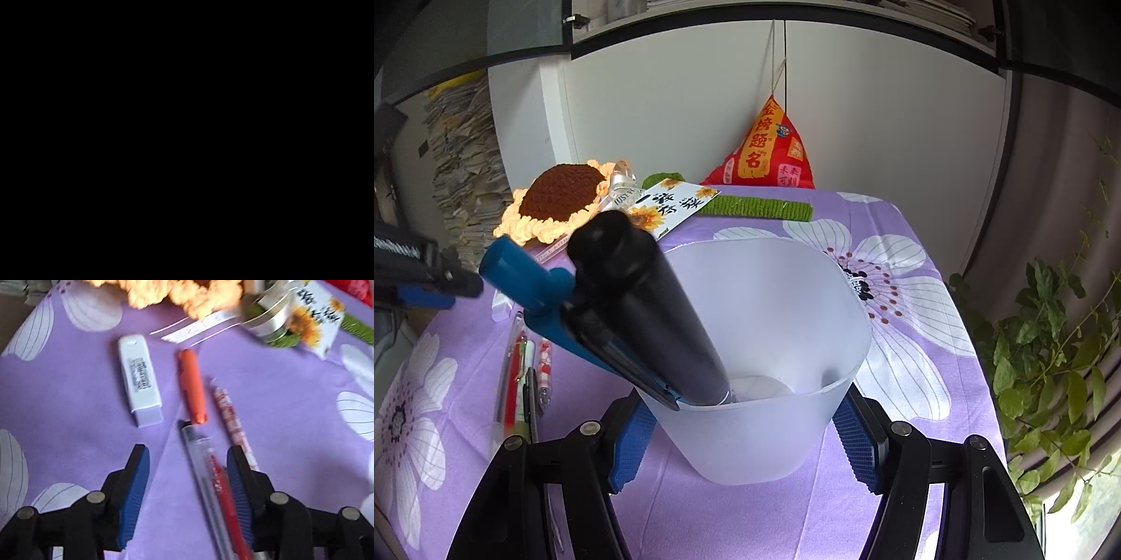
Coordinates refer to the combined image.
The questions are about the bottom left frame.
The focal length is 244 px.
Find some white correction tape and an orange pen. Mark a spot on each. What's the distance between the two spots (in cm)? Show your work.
White correction tape: pixel (140, 379), depth ≈ 17.9 cm
Orange pen: pixel (193, 385), depth ≈ 19.1 cm
Offset across the image ≈ 4.0 cm
Depth offset = 19.1 - 17.9 = 1.2 cm
Total distance = sqrt(offset across the image^2 + depth offset^2) = sqrt(4.0^2 + 1.2^2) = 4.2 cm
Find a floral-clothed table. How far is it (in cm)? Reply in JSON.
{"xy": [64, 389], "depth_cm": 18.1}
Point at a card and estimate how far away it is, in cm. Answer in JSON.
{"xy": [295, 314], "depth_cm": 22.6}
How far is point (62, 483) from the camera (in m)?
0.148
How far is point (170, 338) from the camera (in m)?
0.202
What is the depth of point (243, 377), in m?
0.213
